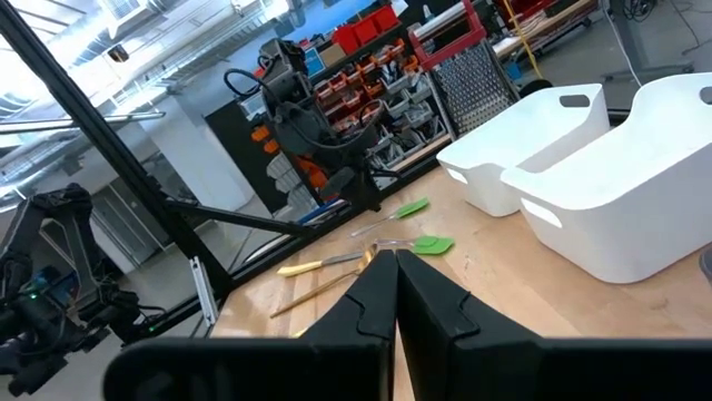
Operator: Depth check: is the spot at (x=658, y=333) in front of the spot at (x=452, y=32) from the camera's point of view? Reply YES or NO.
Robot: YES
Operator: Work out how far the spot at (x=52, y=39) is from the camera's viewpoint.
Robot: 132.1 inches from the camera.
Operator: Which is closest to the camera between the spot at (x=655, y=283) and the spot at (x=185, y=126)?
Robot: The spot at (x=655, y=283) is closer.
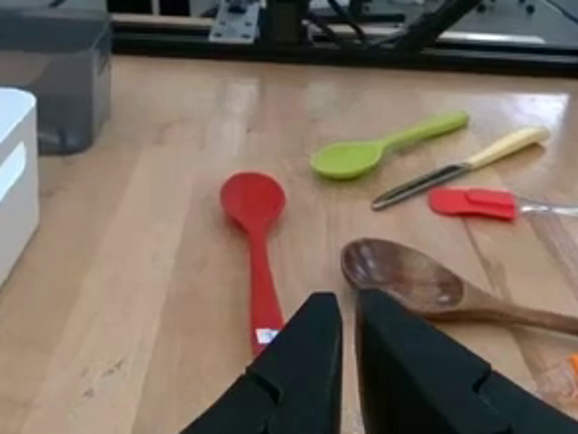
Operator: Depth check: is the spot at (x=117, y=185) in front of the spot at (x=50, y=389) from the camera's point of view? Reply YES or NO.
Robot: NO
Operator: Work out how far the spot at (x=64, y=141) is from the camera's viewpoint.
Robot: 19.2 inches from the camera.
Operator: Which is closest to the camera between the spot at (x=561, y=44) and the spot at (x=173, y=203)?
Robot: The spot at (x=173, y=203) is closer.
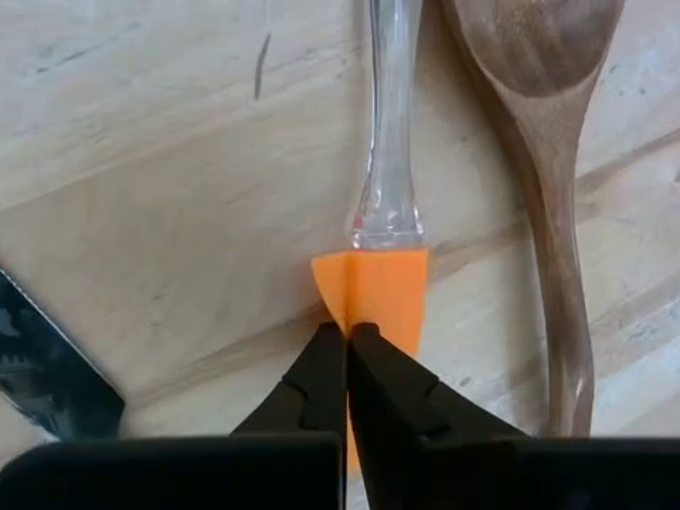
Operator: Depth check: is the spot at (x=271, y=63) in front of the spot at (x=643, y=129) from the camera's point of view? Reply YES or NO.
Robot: YES
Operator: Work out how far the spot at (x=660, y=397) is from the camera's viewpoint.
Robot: 6.4 inches from the camera.
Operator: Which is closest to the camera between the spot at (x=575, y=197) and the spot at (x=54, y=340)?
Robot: The spot at (x=54, y=340) is closer.
